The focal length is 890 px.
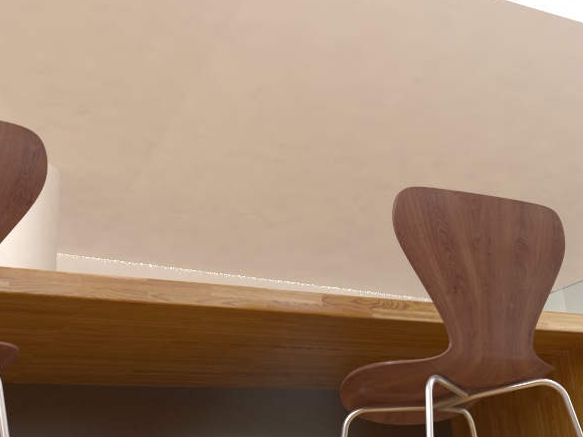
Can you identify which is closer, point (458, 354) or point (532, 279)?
point (458, 354)

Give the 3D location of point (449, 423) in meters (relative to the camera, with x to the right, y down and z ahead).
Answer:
(0.49, 0.64, 2.74)

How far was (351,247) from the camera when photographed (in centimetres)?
840

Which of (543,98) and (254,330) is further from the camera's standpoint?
(543,98)

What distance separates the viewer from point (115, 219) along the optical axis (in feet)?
25.1

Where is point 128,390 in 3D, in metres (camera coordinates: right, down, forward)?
(-0.42, 0.45, 2.36)

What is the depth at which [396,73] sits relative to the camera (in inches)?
228

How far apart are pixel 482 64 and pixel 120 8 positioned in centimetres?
226

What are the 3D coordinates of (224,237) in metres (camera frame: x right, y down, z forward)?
(-0.60, 0.17, 8.07)

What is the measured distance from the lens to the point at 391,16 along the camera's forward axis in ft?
17.2

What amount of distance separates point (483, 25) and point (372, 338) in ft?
12.0

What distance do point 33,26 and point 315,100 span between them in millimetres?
1868

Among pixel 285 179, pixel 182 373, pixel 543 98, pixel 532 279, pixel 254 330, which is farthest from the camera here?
pixel 285 179

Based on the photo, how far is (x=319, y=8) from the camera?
5177 mm

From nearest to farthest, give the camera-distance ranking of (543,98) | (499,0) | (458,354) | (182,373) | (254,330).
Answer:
(458,354)
(254,330)
(182,373)
(499,0)
(543,98)

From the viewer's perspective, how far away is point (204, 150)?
6.63 meters

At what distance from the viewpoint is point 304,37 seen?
542 centimetres

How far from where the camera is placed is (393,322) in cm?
193

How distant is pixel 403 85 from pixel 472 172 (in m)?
1.43

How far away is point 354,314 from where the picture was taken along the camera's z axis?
1873 mm

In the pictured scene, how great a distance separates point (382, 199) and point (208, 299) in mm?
5825

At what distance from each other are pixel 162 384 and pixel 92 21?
3291 mm

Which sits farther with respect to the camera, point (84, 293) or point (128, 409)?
point (128, 409)
